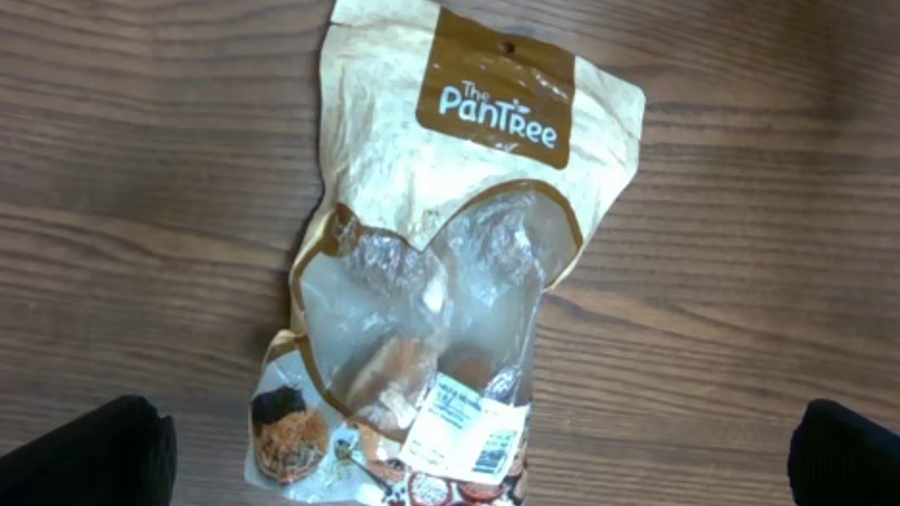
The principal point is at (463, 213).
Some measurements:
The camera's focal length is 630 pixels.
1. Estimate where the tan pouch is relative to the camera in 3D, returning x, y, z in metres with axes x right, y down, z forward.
(0.008, -0.033, 0.261)
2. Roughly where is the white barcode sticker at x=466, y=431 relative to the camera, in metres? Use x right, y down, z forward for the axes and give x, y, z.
(0.002, 0.093, 0.266)
